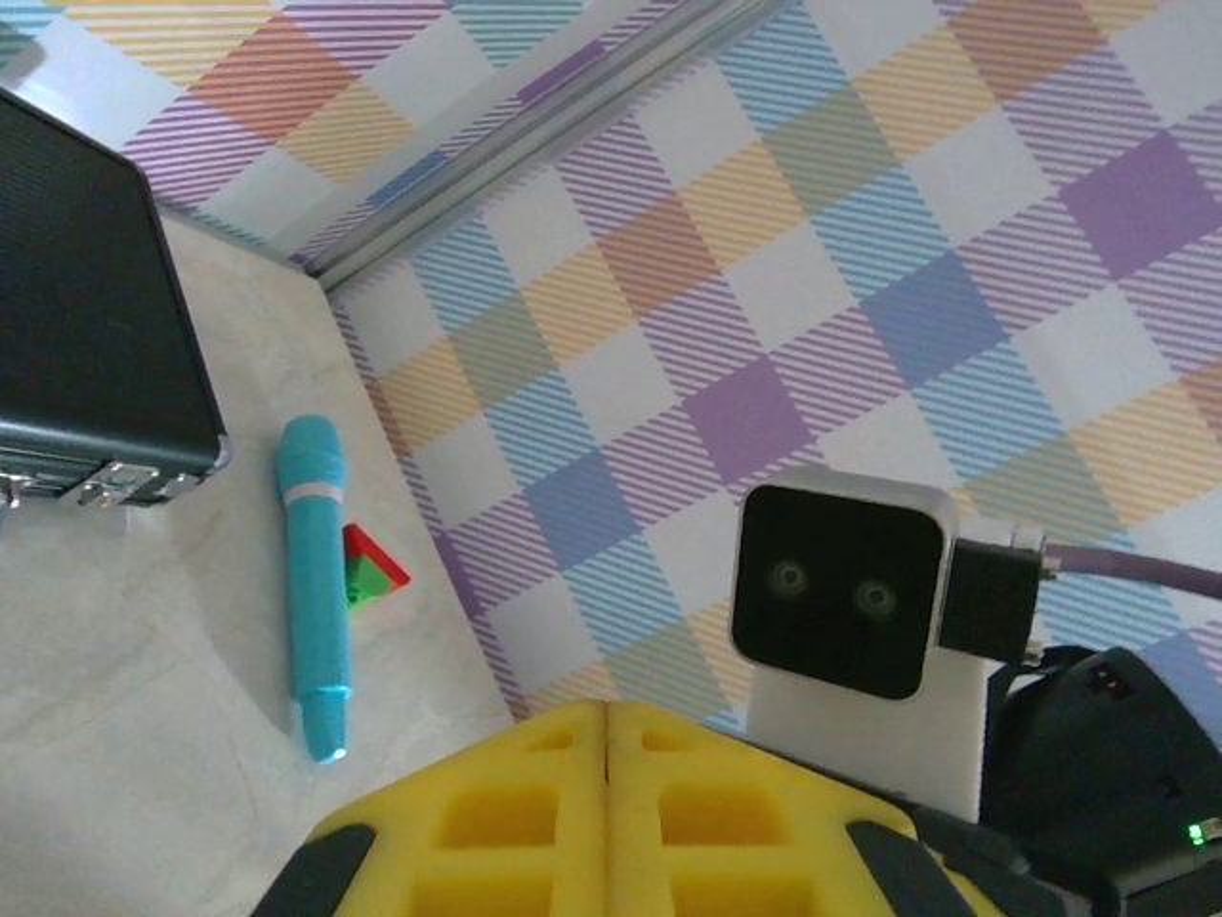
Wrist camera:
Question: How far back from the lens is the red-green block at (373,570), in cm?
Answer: 51.6

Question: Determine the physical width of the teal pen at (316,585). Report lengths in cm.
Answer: 3.5

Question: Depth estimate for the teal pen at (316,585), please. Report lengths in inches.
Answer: 18.2

